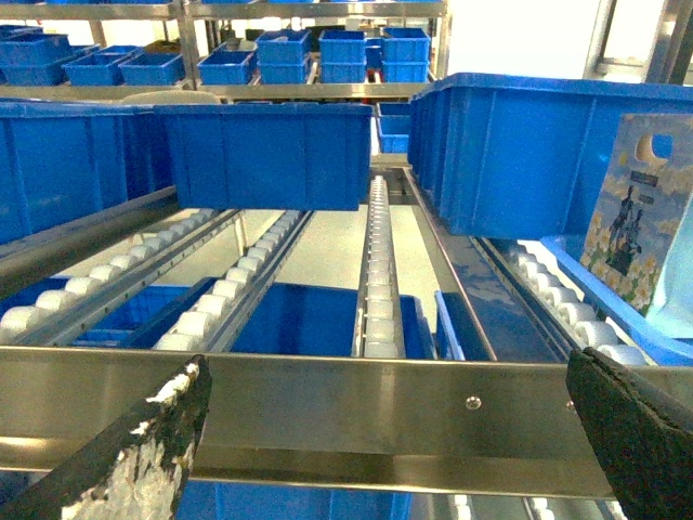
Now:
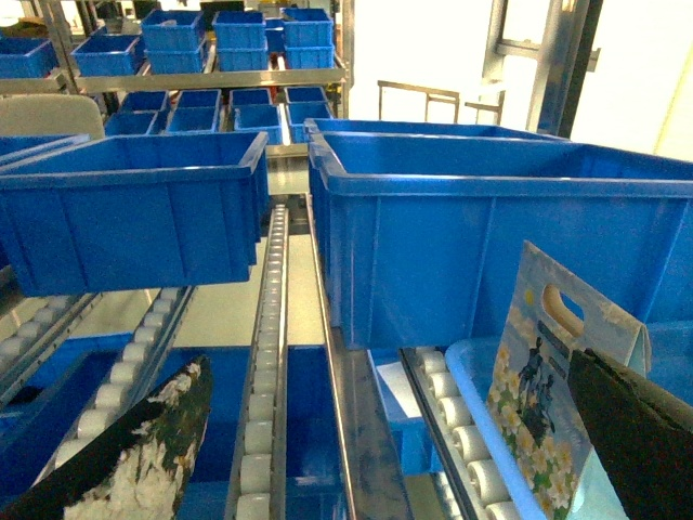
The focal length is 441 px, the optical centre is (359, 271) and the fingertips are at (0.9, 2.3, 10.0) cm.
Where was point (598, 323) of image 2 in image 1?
[684, 137]
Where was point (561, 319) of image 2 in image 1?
[653, 157]
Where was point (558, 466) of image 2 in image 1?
[642, 275]
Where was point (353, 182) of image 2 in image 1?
[475, 75]
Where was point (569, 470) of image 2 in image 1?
[652, 270]
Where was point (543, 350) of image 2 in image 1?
[633, 194]
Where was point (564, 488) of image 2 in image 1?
[647, 288]
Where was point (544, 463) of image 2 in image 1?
[629, 284]
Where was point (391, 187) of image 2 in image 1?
[506, 82]
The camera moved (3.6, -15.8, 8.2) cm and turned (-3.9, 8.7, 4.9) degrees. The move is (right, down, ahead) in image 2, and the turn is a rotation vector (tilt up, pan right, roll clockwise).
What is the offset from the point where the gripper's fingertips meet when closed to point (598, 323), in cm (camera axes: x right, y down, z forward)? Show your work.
Match in image 1: (684, 137)
Lens distortion: small
Without the rotation = (684, 137) rotated by (3.9, -8.7, -4.9) degrees = (584, 94)
Parallax in y = 94 - 323 = -229 px
Pixels from centre = 94 - 271 = -177 px
Depth = (focal length * move down - pixels from centre * move ahead) / parallax = (441 * (-15.8) - (-177) * 8.2) / (-229) = (-6967.8 - (-1451.4)) / (-229) = -5516.4 / (-229) = 24.1 cm
Right of the camera = (x - centre x) * depth / focal length = (598 - 359) * 24.1 / 441 = 13.1 cm
Down from the camera = (y - centre y) * depth / focal length = (323 - 271) * 24.1 / 441 = 2.8 cm
Offset = (right, down, depth) - fingertips = (13.1, 2.8, 24.1) - (0.9, 2.3, 10.0) = (12.2, 0.5, 14.1) cm
Is that point where the fingertips would close? no
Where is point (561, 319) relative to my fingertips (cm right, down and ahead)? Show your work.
Match in image 1: (653, 157)
Lens distortion: small
Without the rotation = (653, 157) rotated by (3.9, -8.7, -4.9) degrees = (558, 114)
Parallax in y = 114 - 319 = -205 px
Pixels from centre = 114 - 271 = -157 px
Depth = (focal length * move down - pixels from centre * move ahead) / parallax = (441 * (-15.8) - (-157) * 8.2) / (-205) = (-6967.8 - (-1287.4)) / (-205) = -5680.4 / (-205) = 27.7 cm
Right of the camera = (x - centre x) * depth / focal length = (561 - 359) * 27.7 / 441 = 12.7 cm
Down from the camera = (y - centre y) * depth / focal length = (319 - 271) * 27.7 / 441 = 3.0 cm
Offset = (right, down, depth) - fingertips = (12.7, 3.0, 27.7) - (0.9, 2.3, 10.0) = (11.8, 0.7, 17.7) cm
Is that point where the fingertips would close? no
